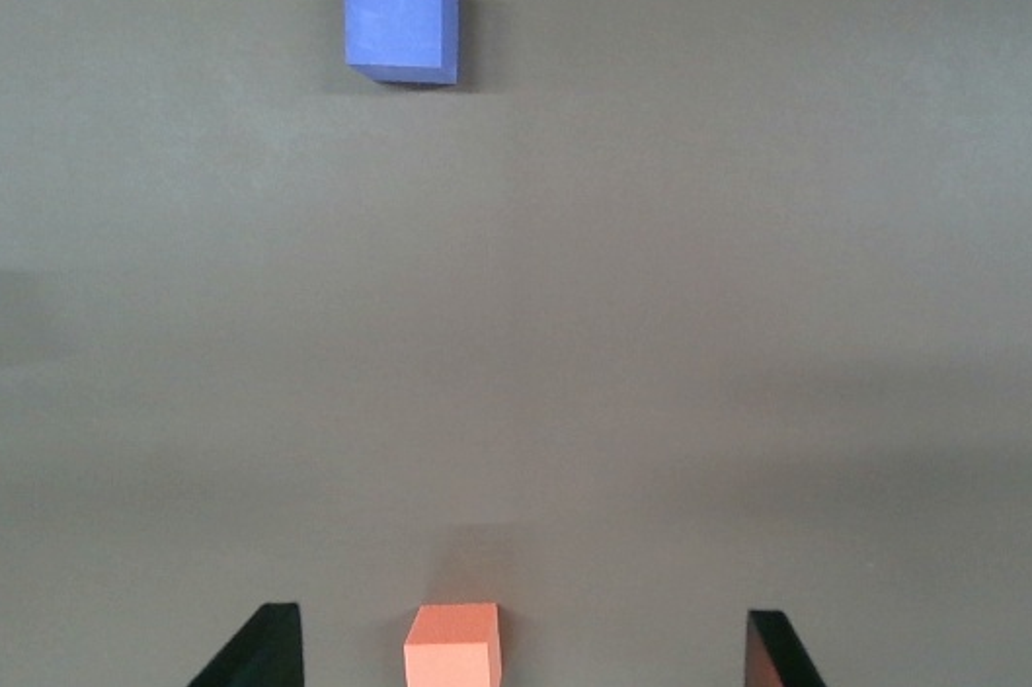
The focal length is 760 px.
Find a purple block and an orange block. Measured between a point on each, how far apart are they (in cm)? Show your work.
Purple block: at (402, 24), depth ≈ 45.9 cm
Orange block: at (455, 662), depth ≈ 53.8 cm
Gap in the image plane ≈ 42.3 cm
Depth gap = 53.8 - 45.9 = 7.9 cm
Distance = sqrt(gap in the image plane^2 + depth gap^2) = sqrt(42.3^2 + 7.9^2) = 43.0 cm
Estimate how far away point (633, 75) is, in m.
0.519
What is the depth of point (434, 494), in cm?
57.5
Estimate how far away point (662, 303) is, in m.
0.549
